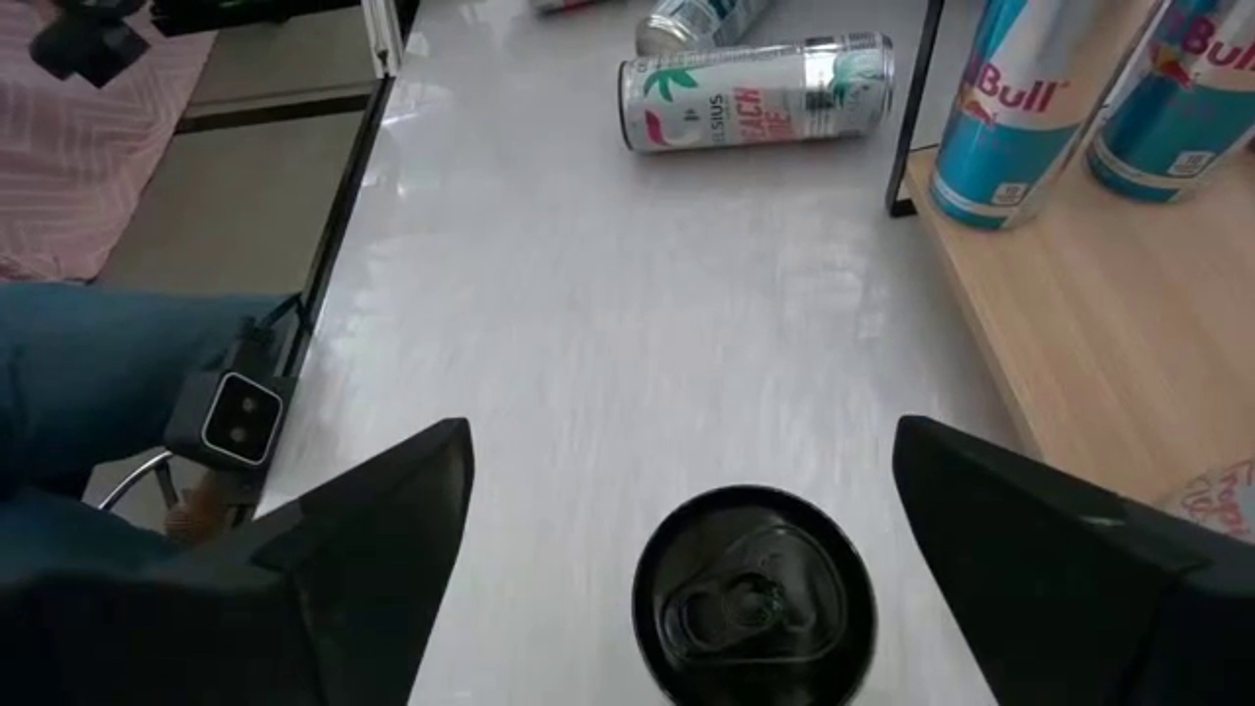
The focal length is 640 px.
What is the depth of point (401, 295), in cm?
41.4
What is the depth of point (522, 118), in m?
0.47
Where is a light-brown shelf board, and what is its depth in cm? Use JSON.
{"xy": [1104, 293], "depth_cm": 27.5}
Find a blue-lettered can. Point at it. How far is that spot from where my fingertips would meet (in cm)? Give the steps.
Where the fingertips would meet: at (684, 461), depth ≈ 10.9 cm
Blue-lettered can: at (1052, 48), depth ≈ 21.5 cm
Forward = object depth - fingertip depth = 21.5 - 10.9 = 10.6 cm
Right of the fingertips ≈ 13.6 cm
Down from the fingertips ≈ -12.2 cm
Distance = √(forward² + right² + down²) = √(10.6² + 13.6² + (-12.2)²) = 21.1 cm
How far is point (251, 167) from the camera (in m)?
1.73
